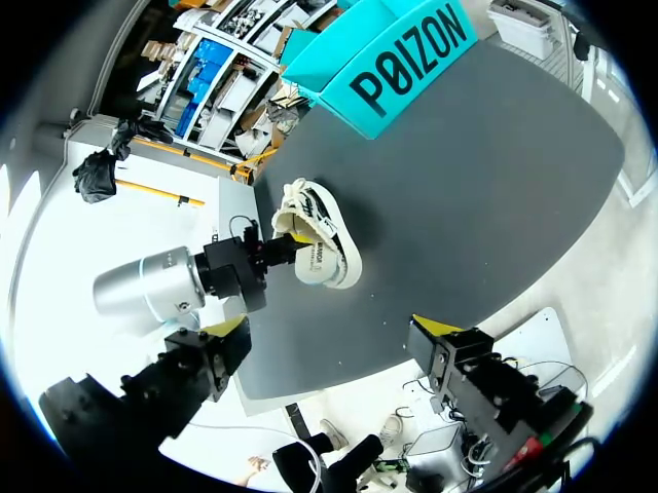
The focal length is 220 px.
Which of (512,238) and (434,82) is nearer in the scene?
(512,238)

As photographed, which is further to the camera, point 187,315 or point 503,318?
point 503,318

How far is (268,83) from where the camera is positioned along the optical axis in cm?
193.0

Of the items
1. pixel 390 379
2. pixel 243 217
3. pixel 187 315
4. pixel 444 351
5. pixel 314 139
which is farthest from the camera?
pixel 390 379

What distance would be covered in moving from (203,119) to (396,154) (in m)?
2.202

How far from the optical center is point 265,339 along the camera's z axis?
1.741ft

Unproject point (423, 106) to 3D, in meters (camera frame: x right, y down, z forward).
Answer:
(0.174, -0.262, 0.322)

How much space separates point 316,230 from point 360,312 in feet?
0.512

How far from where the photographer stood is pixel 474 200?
0.252m

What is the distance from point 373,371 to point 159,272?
0.356m

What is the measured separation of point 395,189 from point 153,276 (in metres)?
0.389

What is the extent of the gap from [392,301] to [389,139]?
293 mm

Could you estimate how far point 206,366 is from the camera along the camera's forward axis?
0.063 metres

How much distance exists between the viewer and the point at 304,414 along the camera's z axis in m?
1.370

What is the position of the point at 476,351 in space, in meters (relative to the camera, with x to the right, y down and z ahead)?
(0.056, 0.042, 0.062)

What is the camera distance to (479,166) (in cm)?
24.9

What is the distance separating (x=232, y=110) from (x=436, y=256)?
7.434ft

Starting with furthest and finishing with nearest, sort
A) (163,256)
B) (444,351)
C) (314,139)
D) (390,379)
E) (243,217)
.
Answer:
(390,379)
(243,217)
(314,139)
(163,256)
(444,351)

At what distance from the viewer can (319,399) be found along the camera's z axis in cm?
130.2

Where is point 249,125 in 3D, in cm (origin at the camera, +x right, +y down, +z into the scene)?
(-93.4, -136.3, 209.0)

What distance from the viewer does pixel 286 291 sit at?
0.496 meters

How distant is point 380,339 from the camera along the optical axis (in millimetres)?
317

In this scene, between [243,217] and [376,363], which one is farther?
[243,217]
